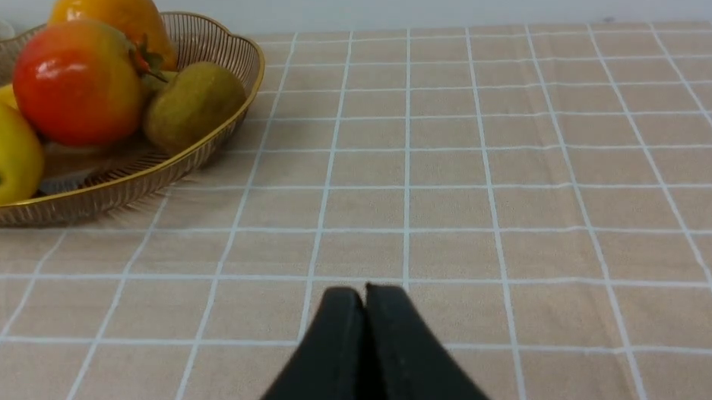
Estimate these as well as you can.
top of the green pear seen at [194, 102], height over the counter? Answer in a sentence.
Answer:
It reaches 2.2 inches.
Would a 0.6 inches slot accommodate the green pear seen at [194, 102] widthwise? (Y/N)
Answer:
N
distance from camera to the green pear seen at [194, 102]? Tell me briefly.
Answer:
15.9 inches.
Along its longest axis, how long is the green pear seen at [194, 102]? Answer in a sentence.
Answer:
My estimate is 2.5 inches.
